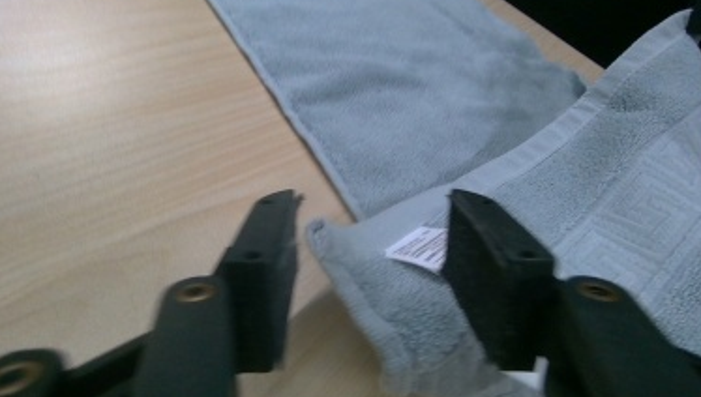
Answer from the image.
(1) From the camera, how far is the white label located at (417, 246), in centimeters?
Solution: 16.6 cm
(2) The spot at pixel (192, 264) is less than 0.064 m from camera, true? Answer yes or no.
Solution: no
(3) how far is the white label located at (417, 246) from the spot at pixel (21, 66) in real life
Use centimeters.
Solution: 19.3 cm
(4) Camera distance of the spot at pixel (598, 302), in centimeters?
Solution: 6.7 cm
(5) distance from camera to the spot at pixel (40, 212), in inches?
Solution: 5.5 in
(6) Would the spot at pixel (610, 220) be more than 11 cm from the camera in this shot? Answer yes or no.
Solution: yes
